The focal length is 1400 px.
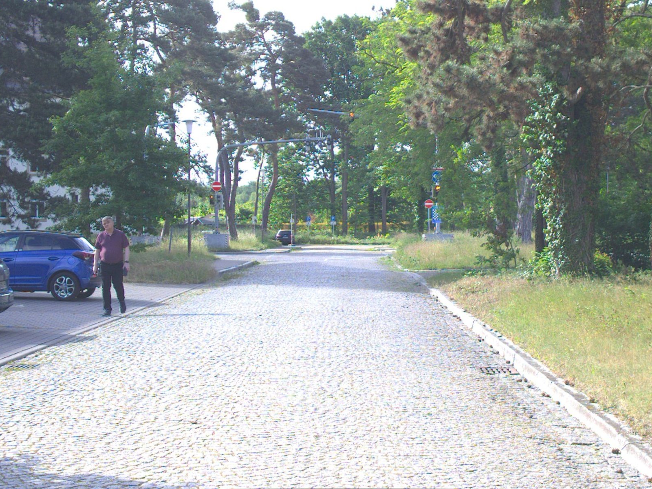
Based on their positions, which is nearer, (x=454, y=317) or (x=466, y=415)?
(x=466, y=415)

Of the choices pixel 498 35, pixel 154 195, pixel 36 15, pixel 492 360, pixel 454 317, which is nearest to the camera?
pixel 492 360

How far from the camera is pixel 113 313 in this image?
26.1 metres

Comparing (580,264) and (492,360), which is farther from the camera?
(580,264)

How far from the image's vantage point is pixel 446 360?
16.8 meters

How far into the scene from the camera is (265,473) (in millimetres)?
8763

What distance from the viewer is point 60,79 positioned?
4982cm

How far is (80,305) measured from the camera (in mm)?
28333

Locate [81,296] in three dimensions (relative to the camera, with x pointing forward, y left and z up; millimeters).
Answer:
(29755, 5195, -1086)

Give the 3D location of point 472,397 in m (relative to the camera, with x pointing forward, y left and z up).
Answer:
(13.07, -1.37, -1.42)

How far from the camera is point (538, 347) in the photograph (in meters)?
17.1

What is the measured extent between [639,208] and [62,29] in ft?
73.1

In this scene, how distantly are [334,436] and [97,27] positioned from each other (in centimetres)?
4160

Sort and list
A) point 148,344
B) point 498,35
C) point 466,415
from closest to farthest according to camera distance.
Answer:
point 466,415, point 148,344, point 498,35

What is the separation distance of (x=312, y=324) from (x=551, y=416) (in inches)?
396

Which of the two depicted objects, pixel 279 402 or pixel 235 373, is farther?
pixel 235 373

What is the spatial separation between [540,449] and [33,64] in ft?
138

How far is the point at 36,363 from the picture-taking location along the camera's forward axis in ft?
55.5

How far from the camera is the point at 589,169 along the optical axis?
2683 centimetres

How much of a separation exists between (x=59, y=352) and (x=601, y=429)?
8898 mm

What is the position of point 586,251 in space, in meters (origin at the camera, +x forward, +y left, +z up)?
(26.74, -4.99, -0.13)

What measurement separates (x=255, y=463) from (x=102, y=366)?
7.14m

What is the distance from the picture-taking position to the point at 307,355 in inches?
662
